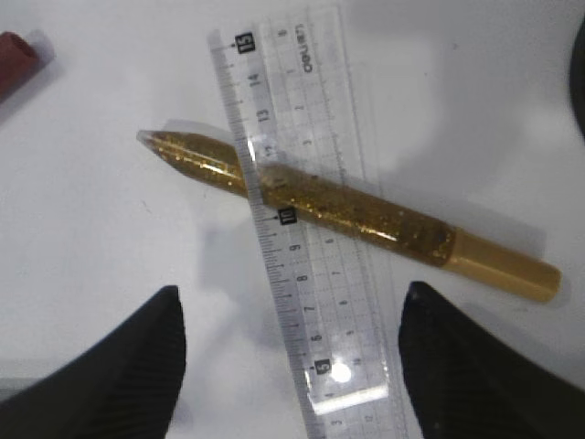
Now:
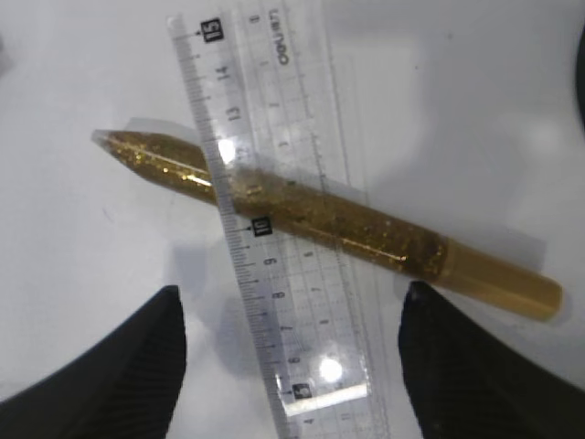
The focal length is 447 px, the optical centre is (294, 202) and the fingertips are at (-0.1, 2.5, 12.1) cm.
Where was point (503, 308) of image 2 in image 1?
[507, 292]
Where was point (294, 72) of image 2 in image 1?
[317, 79]
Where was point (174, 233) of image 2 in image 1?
[206, 223]
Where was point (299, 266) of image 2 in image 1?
[321, 252]
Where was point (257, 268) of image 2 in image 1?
[283, 254]
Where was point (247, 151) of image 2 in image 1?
[275, 148]
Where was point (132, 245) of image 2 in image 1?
[169, 234]
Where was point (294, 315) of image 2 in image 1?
[316, 296]
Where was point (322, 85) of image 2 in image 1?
[340, 89]
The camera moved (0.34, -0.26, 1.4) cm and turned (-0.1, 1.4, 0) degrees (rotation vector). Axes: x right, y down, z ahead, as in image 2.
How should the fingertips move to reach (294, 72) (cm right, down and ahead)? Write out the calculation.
Same point in image 1: (317, 79)
Lens distortion: small
Corrected for the turn = (317, 79) rotated by (0.1, -1.4, 0) degrees = (306, 78)
Parallax in x = 306 − 294 = 12 px
Pixels from centre = 306 − 294 = 12 px
Depth = (focal length × move right − pixels from centre × move ahead) ÷ parallax = (447 × 0.34 − 12 × 1.4) ÷ 12 = (151.98 − 16.8) ÷ 12 = 135.18 ÷ 12 = 11.3 cm
Right of the camera = (x − centre x) × depth ÷ focal length = (294 − 294) × 11.3 ÷ 447 = 0.0 cm
Down from the camera = (y − centre y) × depth ÷ focal length = (72 − 202) × 11.3 ÷ 447 = -3.3 cm
Offset = (right, down, depth) − fingertips = (0.0, -3.3, 11.3) − (-0.1, 2.5, 12.1) = (0.1, -5.8, -0.8) cm
Is that point where the fingertips would close? no
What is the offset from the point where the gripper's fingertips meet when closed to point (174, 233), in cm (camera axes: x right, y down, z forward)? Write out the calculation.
Same point in image 1: (206, 223)
Lens distortion: small
Corrected for the turn = (206, 223) rotated by (0.1, -1.4, 0) degrees = (195, 222)
Parallax in x = 195 − 174 = 21 px
Pixels from centre = 195 − 294 = -99 px
Depth = (focal length × move right − pixels from centre × move ahead) ÷ parallax = (447 × 0.34 − (-99) × 1.4) ÷ 21 = (151.98 − (-138.6)) ÷ 21 = 290.58 ÷ 21 = 13.8 cm
Right of the camera = (x − centre x) × depth ÷ focal length = (174 − 294) × 13.8 ÷ 447 = -3.7 cm
Down from the camera = (y − centre y) × depth ÷ focal length = (233 − 202) × 13.8 ÷ 447 = 1.0 cm
Offset = (right, down, depth) − fingertips = (-3.7, 1.0, 13.8) − (-0.1, 2.5, 12.1) = (-3.6, -1.5, 1.7) cm
Is that point where the fingertips would close? no
